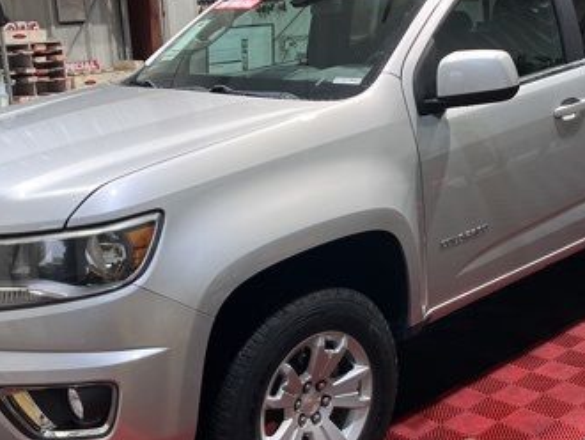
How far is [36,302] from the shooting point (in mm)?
2078

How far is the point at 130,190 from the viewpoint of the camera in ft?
6.85

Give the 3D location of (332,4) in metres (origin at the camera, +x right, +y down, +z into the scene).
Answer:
(0.15, -0.80, 3.21)

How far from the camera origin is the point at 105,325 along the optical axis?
2.05 metres

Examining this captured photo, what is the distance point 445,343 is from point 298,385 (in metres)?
1.58

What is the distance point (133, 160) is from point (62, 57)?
4.55 metres

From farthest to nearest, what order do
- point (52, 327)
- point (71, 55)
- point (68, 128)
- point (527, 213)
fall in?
point (71, 55) → point (527, 213) → point (68, 128) → point (52, 327)

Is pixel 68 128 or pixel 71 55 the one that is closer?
pixel 68 128

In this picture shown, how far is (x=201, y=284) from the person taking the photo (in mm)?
2124

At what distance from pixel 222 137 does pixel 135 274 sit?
488mm

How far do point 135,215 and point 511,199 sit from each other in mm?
1518

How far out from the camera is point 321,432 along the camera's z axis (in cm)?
256

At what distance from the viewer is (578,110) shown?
3261mm

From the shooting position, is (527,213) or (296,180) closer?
(296,180)

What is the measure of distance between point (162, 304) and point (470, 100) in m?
1.20

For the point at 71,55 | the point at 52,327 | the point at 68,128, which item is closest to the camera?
the point at 52,327

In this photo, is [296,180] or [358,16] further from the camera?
[358,16]

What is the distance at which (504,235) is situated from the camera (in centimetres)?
310

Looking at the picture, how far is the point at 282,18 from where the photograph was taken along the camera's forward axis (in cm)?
338

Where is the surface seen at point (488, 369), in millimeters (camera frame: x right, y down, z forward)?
(826, 631, 3590)

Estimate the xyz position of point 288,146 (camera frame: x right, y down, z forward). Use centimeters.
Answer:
(-1, -20, 239)

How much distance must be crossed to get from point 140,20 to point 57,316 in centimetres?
565

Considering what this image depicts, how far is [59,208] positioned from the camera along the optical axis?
207 centimetres
